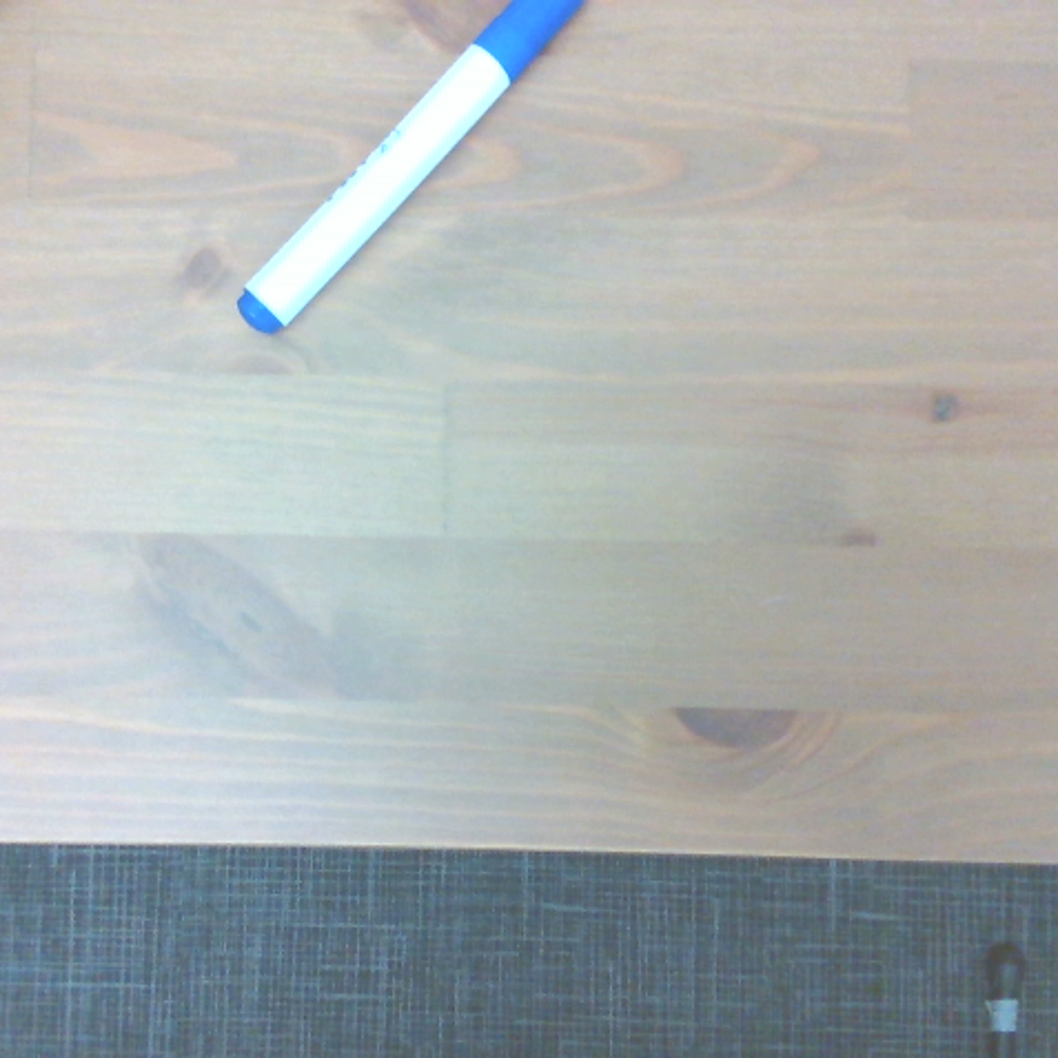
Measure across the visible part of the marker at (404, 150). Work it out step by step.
Actual size ≈ 1.5 cm
Edge pixels: (389, 136), (430, 174)
Size in the image = sqrt((430 - 389)^2 + (174 - 136)^2) = 56 px
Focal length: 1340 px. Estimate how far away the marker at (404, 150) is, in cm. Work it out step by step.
Depth = focal length * actual size / size in the image = 1340 * 1.5 / 56 = 35.9 cm
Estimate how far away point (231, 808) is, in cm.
37.8
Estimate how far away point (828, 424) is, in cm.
37.9
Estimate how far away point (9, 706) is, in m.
0.38
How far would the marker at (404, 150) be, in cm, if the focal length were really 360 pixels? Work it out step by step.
Depth = focal length * actual size / size in the image = 360 * 1.5 / 56 = 9.6 cm
